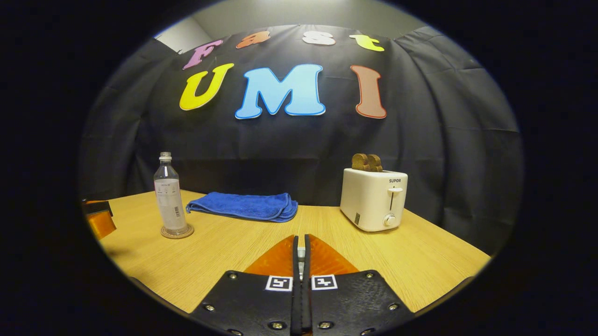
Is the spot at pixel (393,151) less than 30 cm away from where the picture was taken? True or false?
false

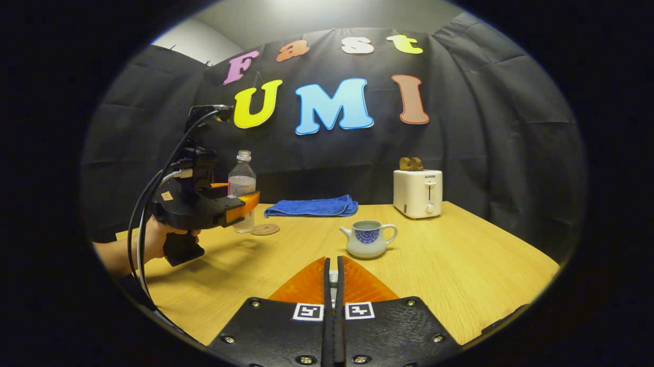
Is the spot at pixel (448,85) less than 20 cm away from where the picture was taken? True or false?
false

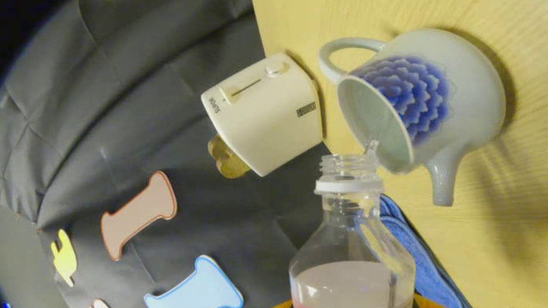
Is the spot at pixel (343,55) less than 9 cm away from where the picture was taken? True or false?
false

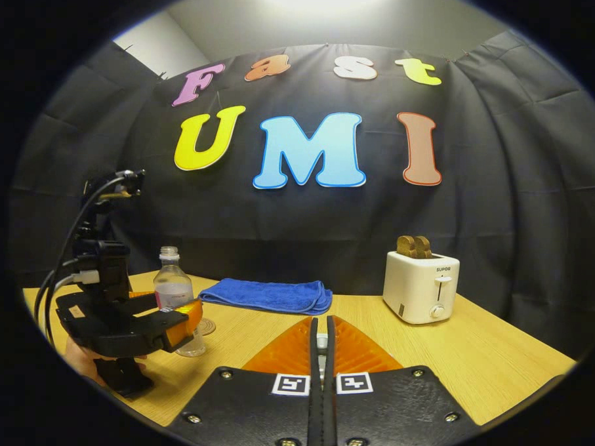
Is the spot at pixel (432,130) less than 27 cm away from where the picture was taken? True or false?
false

